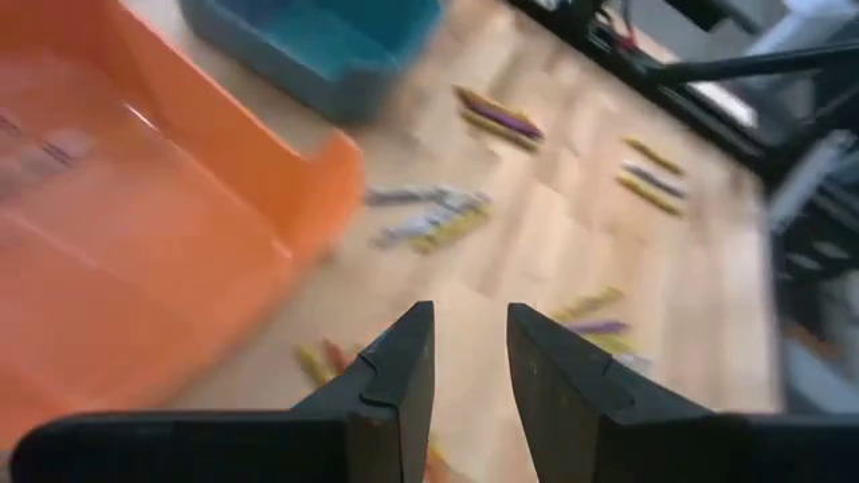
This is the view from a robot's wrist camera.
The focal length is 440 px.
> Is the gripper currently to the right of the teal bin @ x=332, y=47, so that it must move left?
yes
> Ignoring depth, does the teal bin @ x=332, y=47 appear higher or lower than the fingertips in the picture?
The teal bin @ x=332, y=47 is higher in the picture.
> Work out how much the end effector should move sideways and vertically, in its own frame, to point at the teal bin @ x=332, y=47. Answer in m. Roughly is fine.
It's 0.11 metres left and 0.09 metres up.
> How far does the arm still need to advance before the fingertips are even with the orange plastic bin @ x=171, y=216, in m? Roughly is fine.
Approx. 0.18 metres.
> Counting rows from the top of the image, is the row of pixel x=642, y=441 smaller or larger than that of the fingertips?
The row number is larger for pixel x=642, y=441.
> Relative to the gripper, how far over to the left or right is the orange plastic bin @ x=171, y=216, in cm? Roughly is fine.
Looks like 18 centimetres left.
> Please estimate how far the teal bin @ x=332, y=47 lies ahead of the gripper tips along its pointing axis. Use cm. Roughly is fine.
Roughly 36 centimetres.
